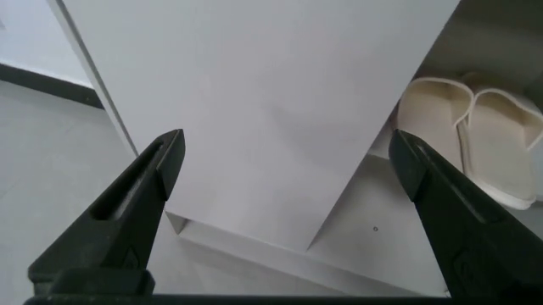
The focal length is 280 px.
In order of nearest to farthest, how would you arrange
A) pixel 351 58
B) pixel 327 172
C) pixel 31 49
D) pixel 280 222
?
pixel 351 58
pixel 327 172
pixel 280 222
pixel 31 49

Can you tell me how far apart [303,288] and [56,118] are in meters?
0.800

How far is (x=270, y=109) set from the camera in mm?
243

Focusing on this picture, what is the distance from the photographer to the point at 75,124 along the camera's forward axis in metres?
0.769

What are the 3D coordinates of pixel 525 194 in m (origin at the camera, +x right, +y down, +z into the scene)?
(0.289, 0.049, 0.308)

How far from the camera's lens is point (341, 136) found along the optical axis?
9.61 inches

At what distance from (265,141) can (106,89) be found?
0.564 feet

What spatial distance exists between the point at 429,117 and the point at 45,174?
845mm

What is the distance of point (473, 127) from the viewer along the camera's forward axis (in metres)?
0.370

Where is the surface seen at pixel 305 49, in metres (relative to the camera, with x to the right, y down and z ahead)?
(0.025, -0.071, 0.192)

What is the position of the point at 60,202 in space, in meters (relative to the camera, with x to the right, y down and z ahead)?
(-0.496, 0.121, 0.654)

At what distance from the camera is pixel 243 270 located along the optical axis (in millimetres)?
605

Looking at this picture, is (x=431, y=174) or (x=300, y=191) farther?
(x=300, y=191)

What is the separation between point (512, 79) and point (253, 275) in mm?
587

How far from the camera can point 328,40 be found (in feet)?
0.597

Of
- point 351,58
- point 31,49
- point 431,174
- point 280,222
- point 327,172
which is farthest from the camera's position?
point 31,49

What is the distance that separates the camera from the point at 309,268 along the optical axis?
59.8cm

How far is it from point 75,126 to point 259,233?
63.6cm

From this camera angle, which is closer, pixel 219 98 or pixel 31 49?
pixel 219 98

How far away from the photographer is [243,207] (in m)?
0.406

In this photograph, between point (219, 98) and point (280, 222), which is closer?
point (219, 98)

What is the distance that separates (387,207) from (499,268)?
1.690 ft

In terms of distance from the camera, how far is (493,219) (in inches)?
3.01
